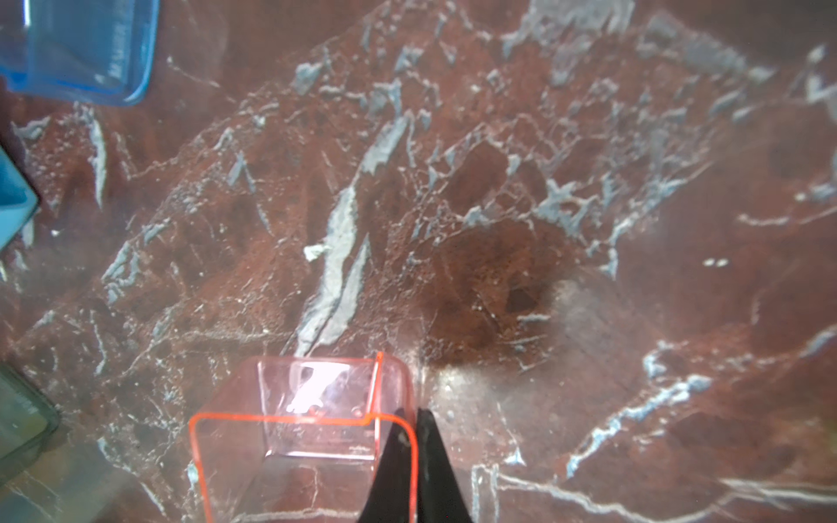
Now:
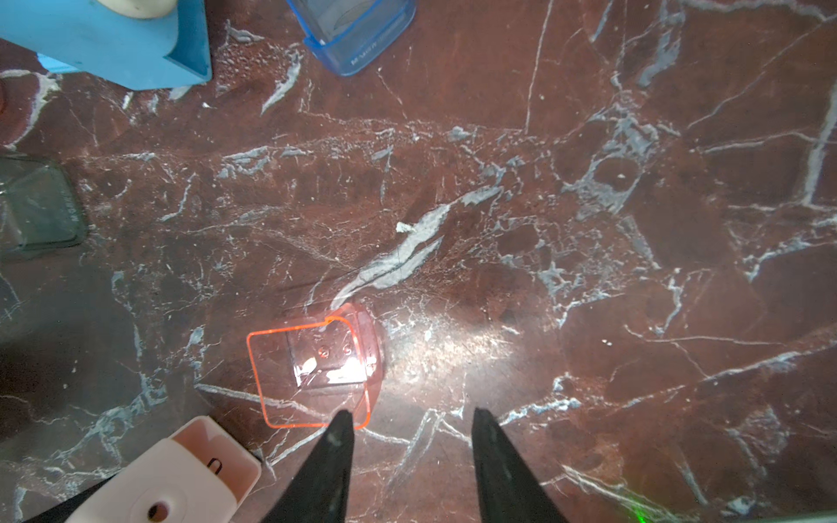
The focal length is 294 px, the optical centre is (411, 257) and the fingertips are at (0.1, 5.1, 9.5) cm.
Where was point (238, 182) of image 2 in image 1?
[129, 298]
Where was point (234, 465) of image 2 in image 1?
out of view
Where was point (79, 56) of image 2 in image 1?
out of view
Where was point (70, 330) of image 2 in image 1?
[102, 506]
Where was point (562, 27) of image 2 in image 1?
out of view
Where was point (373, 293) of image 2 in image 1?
[328, 353]
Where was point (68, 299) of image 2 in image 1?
[84, 479]
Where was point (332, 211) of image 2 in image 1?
[228, 276]
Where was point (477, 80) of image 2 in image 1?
out of view
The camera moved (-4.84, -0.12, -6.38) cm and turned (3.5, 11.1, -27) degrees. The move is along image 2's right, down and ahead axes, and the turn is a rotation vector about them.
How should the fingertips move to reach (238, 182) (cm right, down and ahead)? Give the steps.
Match in image 1: (129, 298)
Lens distortion: small
Without the rotation = (129, 298) rotated by (-3.5, -11.1, 27) degrees = (8, 147)
Shift in x = 8 - 238 = -230 px
Pixels from centre = 8 - 411 = -403 px
Depth = (focal length * move right - pixels from centre * move ahead) / shift = (294 * (-4.84) - (-403) * (-6.38)) / (-230) = (-1422.96 - 2571.14) / (-230) = -3994.1 / (-230) = 17.4 cm
Right of the camera: about -10.3 cm
Down from the camera: about -4.1 cm
Offset = (right, down, depth) - fingertips = (-10.3, -4.1, 17.4) - (0.1, 5.1, 9.5) = (-10.4, -9.2, 7.9) cm
Between the fingers? no
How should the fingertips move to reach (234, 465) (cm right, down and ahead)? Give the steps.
Match in image 1: out of view, so can't triangulate
Depth: about 18.6 cm
Right of the camera: about -11.2 cm
Down from the camera: about 12.3 cm
Offset = (right, down, depth) - fingertips = (-11.2, 12.3, 18.6) - (0.1, 5.1, 9.5) = (-11.3, 7.2, 9.1) cm
Between the fingers? no
